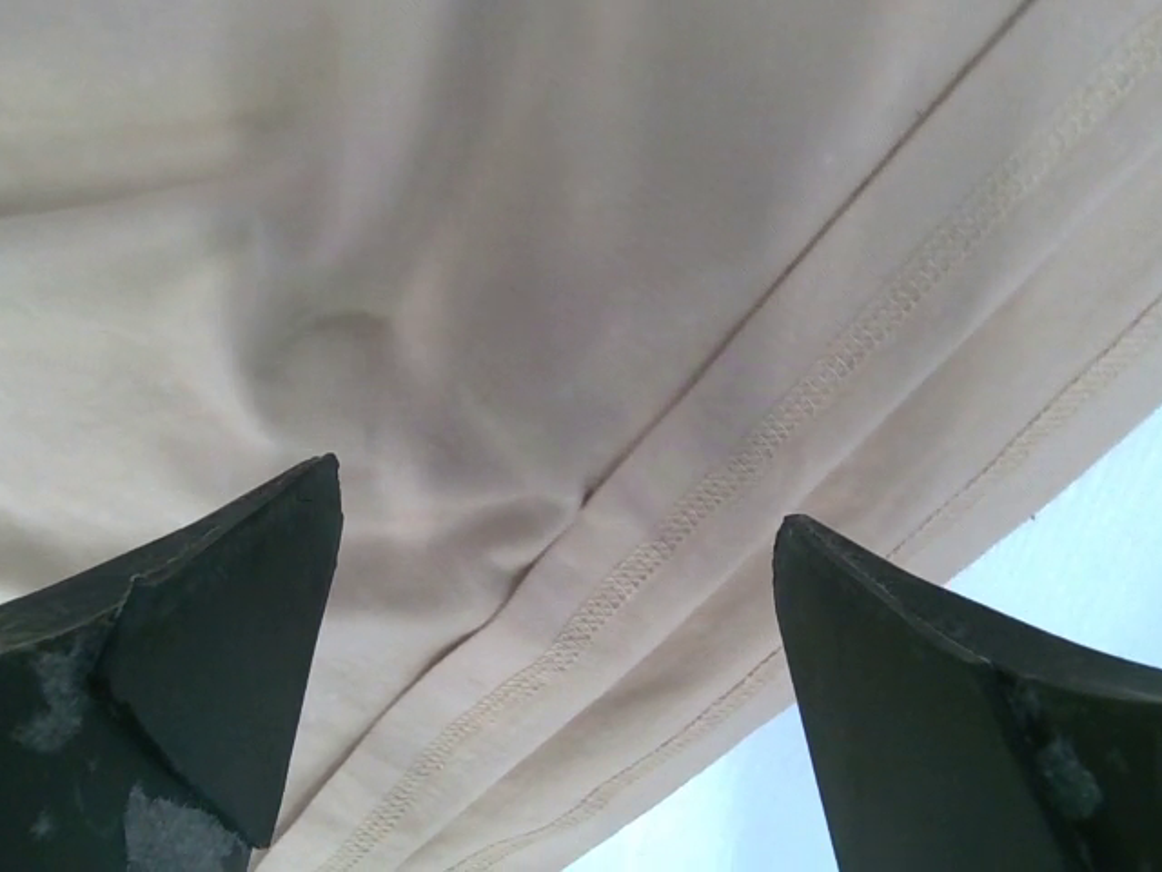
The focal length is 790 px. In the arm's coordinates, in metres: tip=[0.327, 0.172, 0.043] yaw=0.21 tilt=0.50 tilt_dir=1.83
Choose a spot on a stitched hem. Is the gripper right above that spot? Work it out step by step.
Stitched hem: pixel (807, 400)
Spot straight below the gripper: (553, 466)
Offset right in the picture ≈ 0.055 m
Offset up in the picture ≈ 0.016 m
Picture right, in the arm's axes = (cos(yaw), sin(yaw)) = (cos(0.21), sin(0.21)) = (0.978, 0.208)
Picture up, in the arm's axes = (-sin(yaw), cos(yaw)) = (-0.208, 0.978)
Move = offset right · picture right + offset up · picture up = 0.055 · (0.978, 0.208) + 0.016 · (-0.208, 0.978) = (0.050, 0.027) m
New position = tip + move = (0.327, 0.172) + (0.050, 0.027) = (0.377, 0.199) m
Distance to move = √(0.050² + 0.027²) = 0.057 m
Lined up (within 0.02 m)? 0.057 ≥ 0.02, so no
